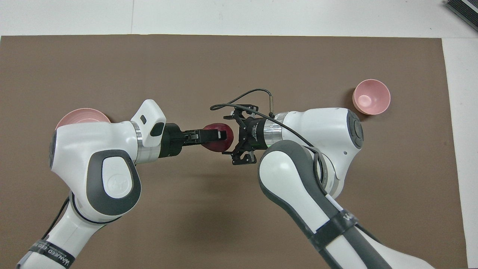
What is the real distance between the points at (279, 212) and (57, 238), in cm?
61.0
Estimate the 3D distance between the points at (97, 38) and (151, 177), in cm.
54.5
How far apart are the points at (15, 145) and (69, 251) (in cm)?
63.4
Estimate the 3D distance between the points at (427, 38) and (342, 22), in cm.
31.0
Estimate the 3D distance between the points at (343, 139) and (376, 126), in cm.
55.2
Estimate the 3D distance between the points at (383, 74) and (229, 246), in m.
0.800
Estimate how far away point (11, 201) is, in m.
0.830
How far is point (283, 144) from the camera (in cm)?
41.0
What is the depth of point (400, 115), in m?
0.894
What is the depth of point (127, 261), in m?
0.815
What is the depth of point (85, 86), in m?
0.896
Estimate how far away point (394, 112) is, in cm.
89.5
